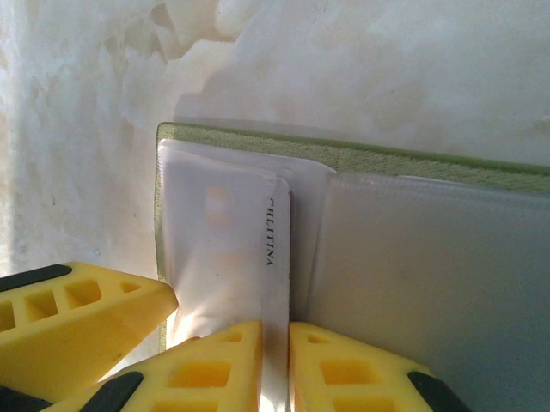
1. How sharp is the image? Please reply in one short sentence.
The image is a bit soft and grainy.
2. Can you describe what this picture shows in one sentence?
Yellow gripper fingers with black parts reach toward a white card in the clear sleeve of an open green-edged holder, which lies on a pale marbled surface.
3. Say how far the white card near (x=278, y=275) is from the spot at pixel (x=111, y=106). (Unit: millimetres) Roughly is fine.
approx. 113 mm
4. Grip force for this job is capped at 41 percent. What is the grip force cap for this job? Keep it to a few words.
41 percent
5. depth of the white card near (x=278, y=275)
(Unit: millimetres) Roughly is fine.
approx. 92 mm
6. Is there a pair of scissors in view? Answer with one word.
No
